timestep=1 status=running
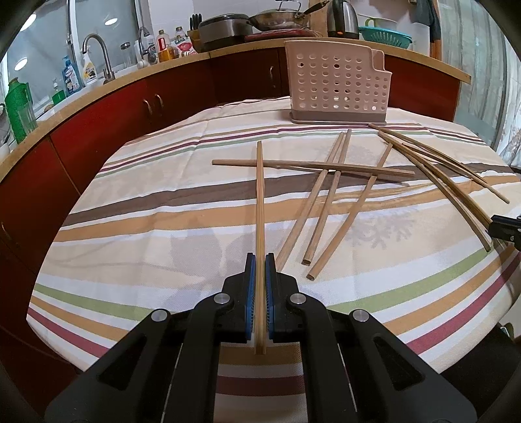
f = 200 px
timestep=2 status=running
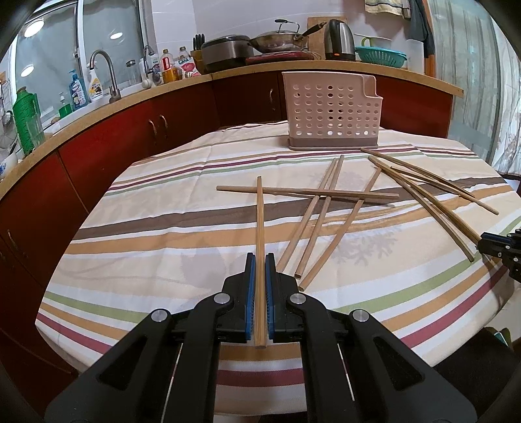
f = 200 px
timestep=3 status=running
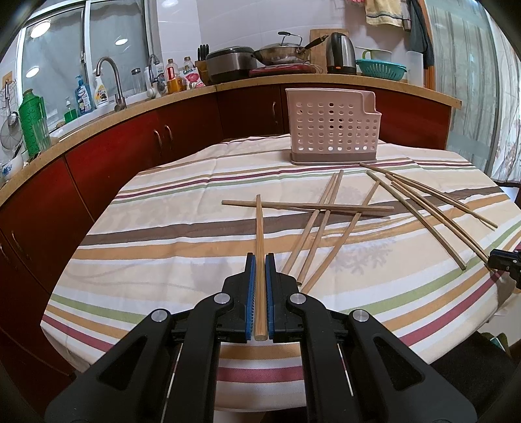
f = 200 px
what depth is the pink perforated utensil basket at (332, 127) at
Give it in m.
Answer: 0.325
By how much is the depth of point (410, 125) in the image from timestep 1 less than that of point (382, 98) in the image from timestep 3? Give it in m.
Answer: 0.269
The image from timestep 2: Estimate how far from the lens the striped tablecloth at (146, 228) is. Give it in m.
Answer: 0.234
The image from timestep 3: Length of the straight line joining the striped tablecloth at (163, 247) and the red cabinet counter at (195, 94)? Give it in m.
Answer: 0.813
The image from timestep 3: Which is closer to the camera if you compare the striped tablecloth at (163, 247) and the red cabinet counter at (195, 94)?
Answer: striped tablecloth
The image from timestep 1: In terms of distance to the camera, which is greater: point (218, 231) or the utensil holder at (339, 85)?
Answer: utensil holder at (339, 85)
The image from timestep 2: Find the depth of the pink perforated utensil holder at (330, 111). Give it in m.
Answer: 0.301
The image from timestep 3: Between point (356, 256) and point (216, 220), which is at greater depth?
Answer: point (216, 220)
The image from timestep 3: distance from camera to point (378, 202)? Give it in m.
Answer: 0.257
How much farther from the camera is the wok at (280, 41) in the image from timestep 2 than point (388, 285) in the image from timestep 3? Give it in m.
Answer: 0.576
